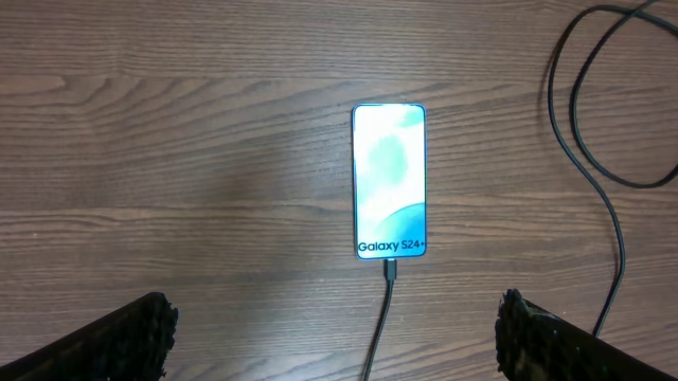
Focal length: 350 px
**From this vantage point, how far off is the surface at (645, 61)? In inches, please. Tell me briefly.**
The distance between the lens and the surface at (645, 61) is 15.5 in.

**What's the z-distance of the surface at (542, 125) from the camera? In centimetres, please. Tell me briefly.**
Seen from the camera, the surface at (542, 125) lies at a depth of 38.0 cm.

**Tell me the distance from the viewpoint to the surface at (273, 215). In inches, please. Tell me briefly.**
From the viewpoint of this photo, the surface at (273, 215) is 13.7 in away.

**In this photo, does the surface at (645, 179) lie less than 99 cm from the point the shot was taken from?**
Yes

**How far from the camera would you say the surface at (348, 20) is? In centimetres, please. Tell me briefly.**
Along the camera's viewing axis, the surface at (348, 20) is 34.4 cm out.

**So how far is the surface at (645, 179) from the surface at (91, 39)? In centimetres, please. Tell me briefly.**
distance from the surface at (645, 179) to the surface at (91, 39) is roughly 61.0 cm

